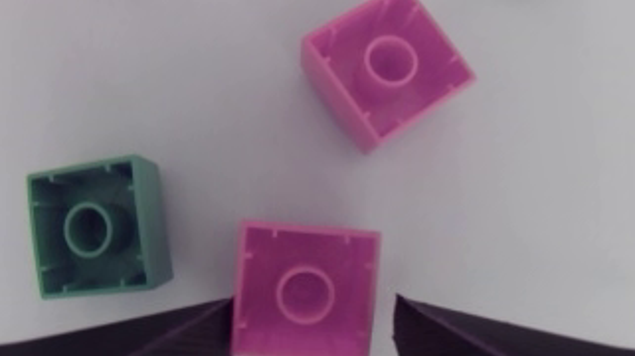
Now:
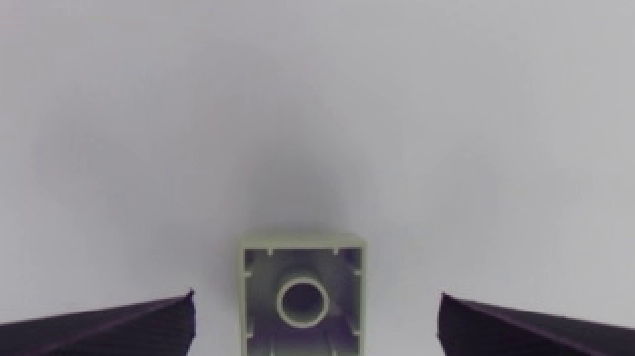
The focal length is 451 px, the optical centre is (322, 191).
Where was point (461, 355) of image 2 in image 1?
on the gripper
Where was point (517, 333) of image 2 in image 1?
on the gripper
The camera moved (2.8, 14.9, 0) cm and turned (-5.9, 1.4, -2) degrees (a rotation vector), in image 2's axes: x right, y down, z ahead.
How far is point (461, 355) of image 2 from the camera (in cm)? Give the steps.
Same point in image 1: it moves with the camera, so can't triangulate
Estimated depth ≈ 9.2 cm
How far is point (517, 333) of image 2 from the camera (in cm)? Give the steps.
Same point in image 1: it moves with the camera, so can't triangulate
Estimated depth ≈ 7.1 cm
